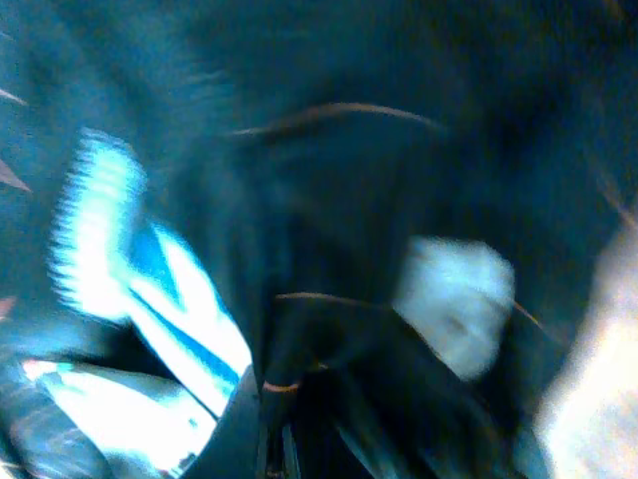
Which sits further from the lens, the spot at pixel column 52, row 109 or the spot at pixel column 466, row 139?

the spot at pixel column 52, row 109

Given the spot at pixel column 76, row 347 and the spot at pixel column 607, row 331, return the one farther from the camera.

the spot at pixel column 76, row 347

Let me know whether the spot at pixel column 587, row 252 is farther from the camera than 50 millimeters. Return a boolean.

true

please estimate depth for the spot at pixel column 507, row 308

118 millimeters

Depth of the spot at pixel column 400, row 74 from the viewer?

102 millimeters

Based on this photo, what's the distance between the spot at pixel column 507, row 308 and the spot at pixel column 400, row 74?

65 millimeters

